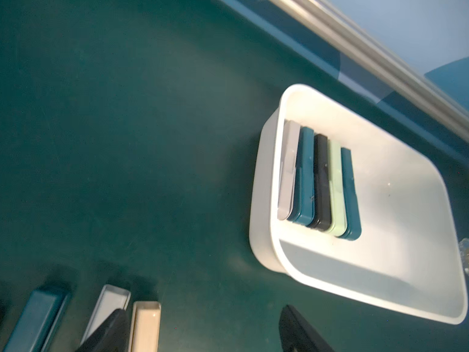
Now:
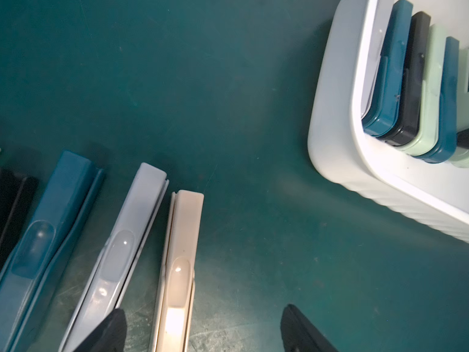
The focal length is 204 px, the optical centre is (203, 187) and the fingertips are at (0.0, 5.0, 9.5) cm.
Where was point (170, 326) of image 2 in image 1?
out of view
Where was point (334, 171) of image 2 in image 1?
[271, 266]
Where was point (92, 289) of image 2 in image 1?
out of view
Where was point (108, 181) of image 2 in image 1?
[74, 299]
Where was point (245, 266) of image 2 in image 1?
out of view
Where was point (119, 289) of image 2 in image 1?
out of view
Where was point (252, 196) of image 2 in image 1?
[206, 291]
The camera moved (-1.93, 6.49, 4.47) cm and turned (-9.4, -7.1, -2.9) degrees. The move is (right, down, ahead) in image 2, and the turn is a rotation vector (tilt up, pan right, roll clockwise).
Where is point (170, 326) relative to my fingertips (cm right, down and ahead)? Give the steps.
Same point in image 1: out of view, so can't triangulate
Depth by eye ≈ 14.3 cm
Right of the camera ≈ -2.3 cm
Down from the camera ≈ 9.1 cm
Offset = (right, down, depth) - fingertips = (-2.3, 9.1, 14.3) - (0.0, 5.0, 9.5) = (-2.3, 4.1, 4.8) cm
Between the fingers? no
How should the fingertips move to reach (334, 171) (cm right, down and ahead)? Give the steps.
Same point in image 1: (271, 266)
Lens distortion: small, but non-square pixels can throw off triangulation
Depth by eye ≈ 19.4 cm
Right of the camera ≈ 12.6 cm
Down from the camera ≈ -1.4 cm
Offset = (right, down, depth) - fingertips = (12.6, -1.4, 19.4) - (0.0, 5.0, 9.5) = (12.6, -6.4, 9.9) cm
Between the fingers? no
